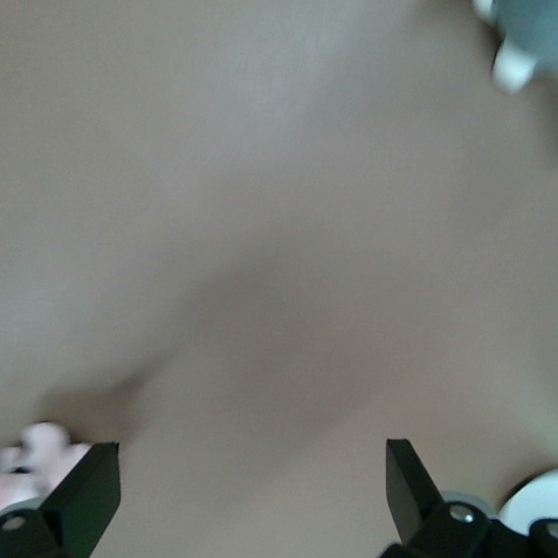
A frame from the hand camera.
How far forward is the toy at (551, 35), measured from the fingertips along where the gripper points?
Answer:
Approx. 0.254 m.
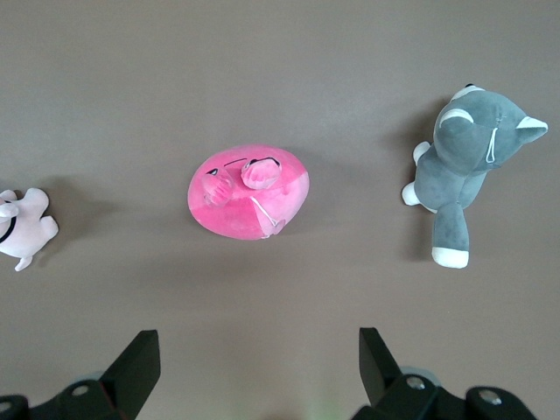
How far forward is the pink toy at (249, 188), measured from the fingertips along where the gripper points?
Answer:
Approx. 0.299 m.
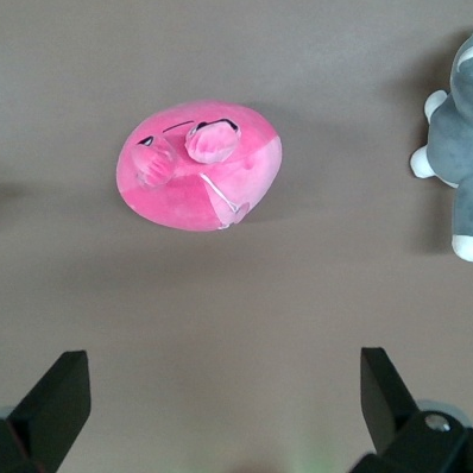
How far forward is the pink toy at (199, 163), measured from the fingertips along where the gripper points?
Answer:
Approx. 0.297 m.
